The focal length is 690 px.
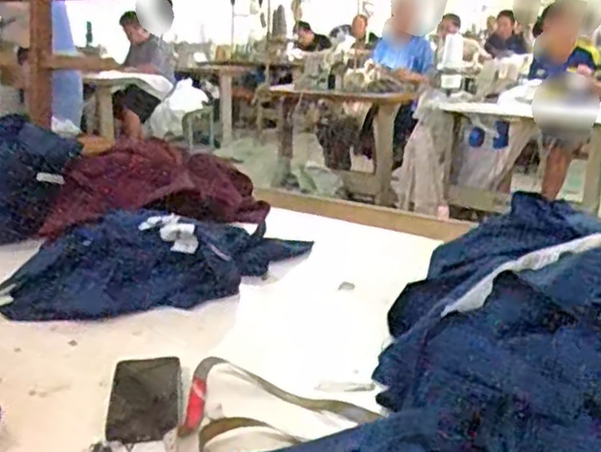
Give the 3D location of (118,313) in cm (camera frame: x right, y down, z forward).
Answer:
(-26.7, 12.8, 101.5)

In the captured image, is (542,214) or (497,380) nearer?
(497,380)

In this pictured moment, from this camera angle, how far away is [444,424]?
0.64 meters

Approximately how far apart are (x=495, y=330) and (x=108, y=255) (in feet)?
2.03

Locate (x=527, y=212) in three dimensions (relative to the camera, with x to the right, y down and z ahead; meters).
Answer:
(0.312, -0.019, 0.955)

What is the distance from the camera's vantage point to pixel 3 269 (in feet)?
3.63

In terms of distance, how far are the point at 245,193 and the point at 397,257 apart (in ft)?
1.46

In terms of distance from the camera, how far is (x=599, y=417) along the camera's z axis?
0.61 meters

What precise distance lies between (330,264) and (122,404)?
54.7cm

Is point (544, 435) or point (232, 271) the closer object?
point (544, 435)

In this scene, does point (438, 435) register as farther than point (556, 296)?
No

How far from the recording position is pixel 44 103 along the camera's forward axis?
2.01 metres

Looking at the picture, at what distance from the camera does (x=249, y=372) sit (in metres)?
0.85

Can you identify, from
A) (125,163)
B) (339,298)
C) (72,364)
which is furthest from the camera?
(125,163)

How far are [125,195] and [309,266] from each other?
33.9 cm

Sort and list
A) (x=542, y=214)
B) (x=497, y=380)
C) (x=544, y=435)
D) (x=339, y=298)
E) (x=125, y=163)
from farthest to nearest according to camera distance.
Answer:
(x=125, y=163) → (x=339, y=298) → (x=542, y=214) → (x=497, y=380) → (x=544, y=435)

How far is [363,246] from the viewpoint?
1307mm

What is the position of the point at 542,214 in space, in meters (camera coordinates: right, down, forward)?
(0.329, -0.016, 0.946)

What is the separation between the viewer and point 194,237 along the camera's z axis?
1102 mm

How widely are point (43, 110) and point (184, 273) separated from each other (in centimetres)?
117.0

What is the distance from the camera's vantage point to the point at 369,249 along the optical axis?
1285 millimetres

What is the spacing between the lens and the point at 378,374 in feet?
2.67

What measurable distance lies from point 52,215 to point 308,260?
445mm
